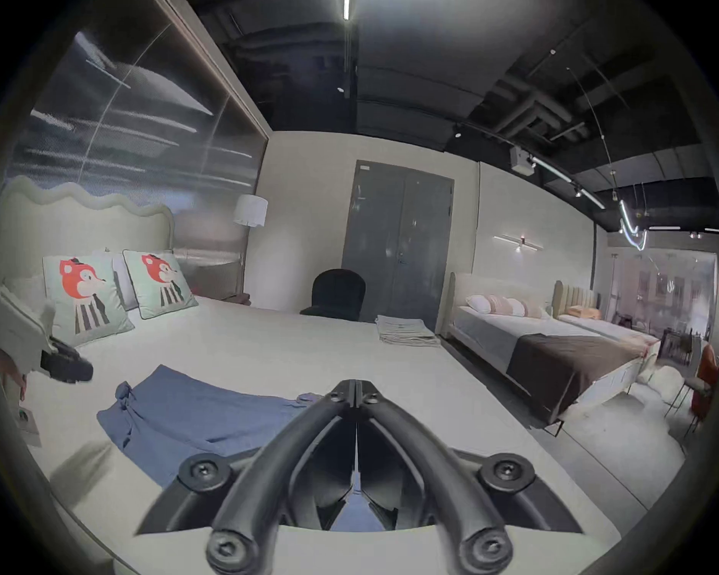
Prompt: The surface at (462, 189) or the surface at (206, 290): which one is farther away from the camera?
Response: the surface at (462, 189)

Prompt: The surface at (477, 347) or the surface at (502, 237), which one's closer?
Response: the surface at (477, 347)

Prompt: Is the camera more than 2 m away from the surface at (415, 353)? Answer yes or no.
Response: no

Prompt: I'm wondering how far the surface at (477, 347) is from the surface at (462, 189). (Unit: m)
Response: approximately 2.23 m

Prompt: what is distance of the surface at (531, 264) to the camera
(Unit: m)
Response: approximately 2.88 m

Prompt: Give an estimate of the distance between the surface at (531, 264) and the surface at (380, 253). (Unit: m)
Response: approximately 2.60 m

